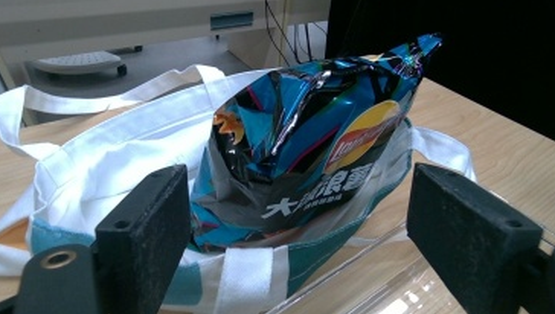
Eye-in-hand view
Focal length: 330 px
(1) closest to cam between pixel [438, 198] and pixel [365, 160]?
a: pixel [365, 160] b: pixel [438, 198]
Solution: b
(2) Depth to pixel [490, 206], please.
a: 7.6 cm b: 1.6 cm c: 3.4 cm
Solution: a
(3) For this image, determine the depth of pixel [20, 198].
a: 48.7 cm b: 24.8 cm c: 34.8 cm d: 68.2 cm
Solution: b
